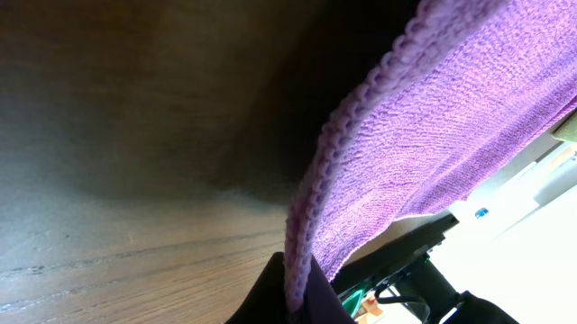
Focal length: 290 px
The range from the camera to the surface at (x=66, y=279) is 67 millimeters.
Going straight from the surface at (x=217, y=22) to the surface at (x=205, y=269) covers 91 millimeters.
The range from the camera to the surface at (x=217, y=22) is 42 millimeters.
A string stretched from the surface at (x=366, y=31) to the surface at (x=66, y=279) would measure 86 millimeters.
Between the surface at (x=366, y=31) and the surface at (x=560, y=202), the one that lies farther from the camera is the surface at (x=560, y=202).
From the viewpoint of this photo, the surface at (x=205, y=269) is 107 millimeters away.
